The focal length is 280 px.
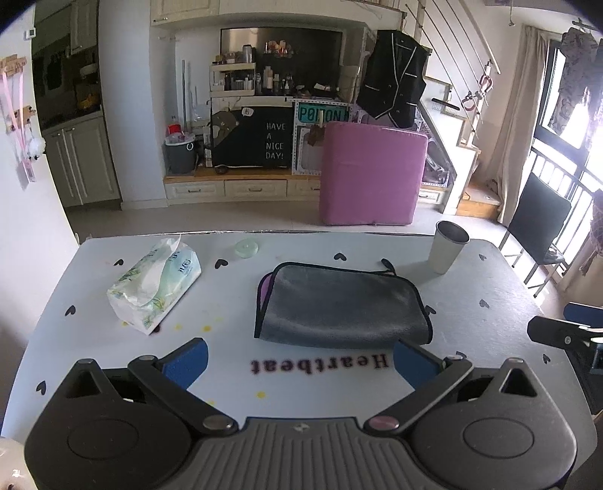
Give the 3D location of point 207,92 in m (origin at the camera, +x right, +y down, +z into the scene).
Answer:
(-0.799, -1.554, 1.941)

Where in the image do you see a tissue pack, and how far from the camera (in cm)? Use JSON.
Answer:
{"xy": [155, 287], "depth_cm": 43.4}

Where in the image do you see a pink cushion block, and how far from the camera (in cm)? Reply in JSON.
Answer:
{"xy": [371, 173], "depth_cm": 182.9}

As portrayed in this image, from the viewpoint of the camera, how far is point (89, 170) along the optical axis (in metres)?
1.775

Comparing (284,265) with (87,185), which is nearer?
(284,265)

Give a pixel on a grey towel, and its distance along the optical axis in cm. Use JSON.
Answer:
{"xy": [339, 305], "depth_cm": 50.9}

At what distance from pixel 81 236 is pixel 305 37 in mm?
2433

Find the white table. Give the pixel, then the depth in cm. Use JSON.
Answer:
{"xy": [490, 302], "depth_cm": 55.1}

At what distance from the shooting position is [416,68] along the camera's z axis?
4.720ft

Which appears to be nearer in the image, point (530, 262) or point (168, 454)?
point (168, 454)

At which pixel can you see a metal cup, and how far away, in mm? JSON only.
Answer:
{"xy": [447, 247], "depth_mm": 552}

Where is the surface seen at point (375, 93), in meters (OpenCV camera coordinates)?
(0.515, -1.243, 1.586)

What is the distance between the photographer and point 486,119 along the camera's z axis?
2.130 m

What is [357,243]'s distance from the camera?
66.5cm

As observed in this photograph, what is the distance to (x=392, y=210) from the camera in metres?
2.035

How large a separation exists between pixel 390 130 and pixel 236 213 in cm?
127.3

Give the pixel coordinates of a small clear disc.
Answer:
[246,249]

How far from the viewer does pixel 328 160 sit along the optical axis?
1778 mm

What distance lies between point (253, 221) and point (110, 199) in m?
1.365

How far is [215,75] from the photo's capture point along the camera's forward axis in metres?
1.608

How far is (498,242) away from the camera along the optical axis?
2155 mm

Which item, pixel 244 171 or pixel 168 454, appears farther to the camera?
pixel 244 171

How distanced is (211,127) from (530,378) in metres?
2.226
